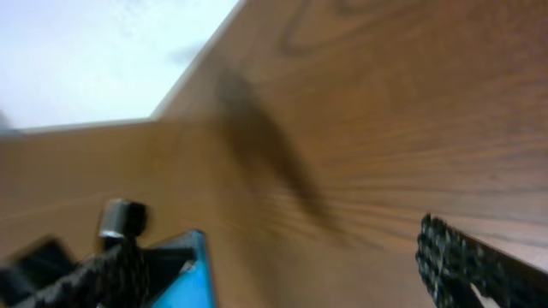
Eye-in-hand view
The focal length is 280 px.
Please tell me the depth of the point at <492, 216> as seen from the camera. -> Roughly 19.3 cm from the viewpoint.
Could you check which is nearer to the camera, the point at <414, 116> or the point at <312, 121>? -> The point at <414, 116> is closer to the camera.
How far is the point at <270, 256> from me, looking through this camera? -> Estimated at 42.8 cm.
